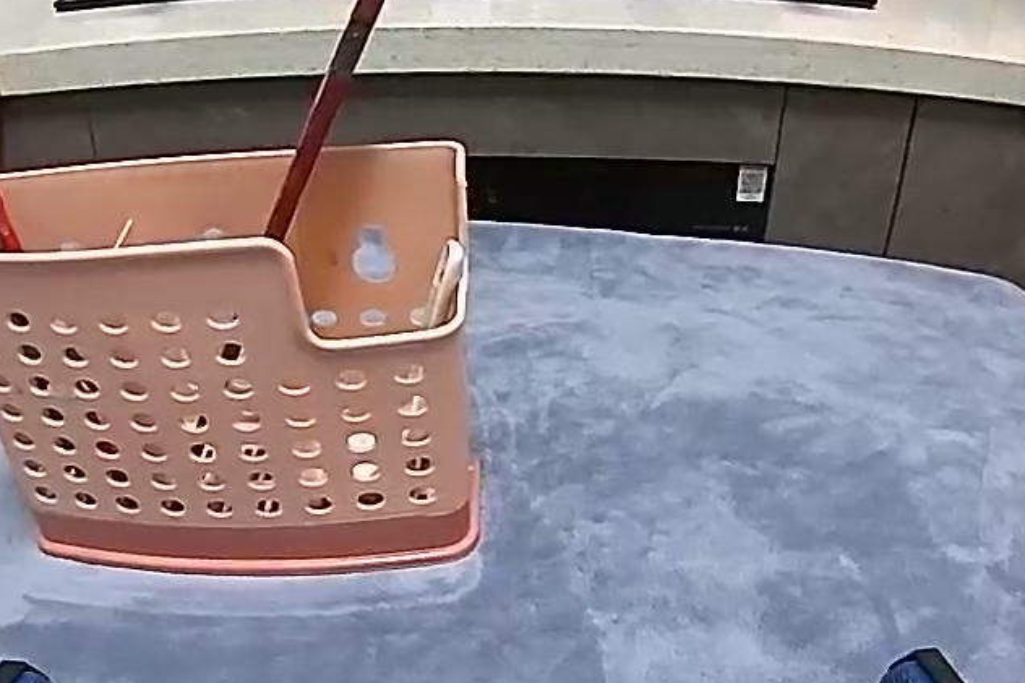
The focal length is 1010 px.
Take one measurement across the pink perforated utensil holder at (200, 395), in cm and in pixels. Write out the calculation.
Physical size ≈ 15.8 cm
Opposite edges: (190, 157), (212, 572)
Apparent size = √((212 − 190)² + (572 − 157)²) = 416 px
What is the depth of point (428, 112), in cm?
80.3
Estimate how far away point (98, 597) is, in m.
0.368
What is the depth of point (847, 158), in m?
0.812
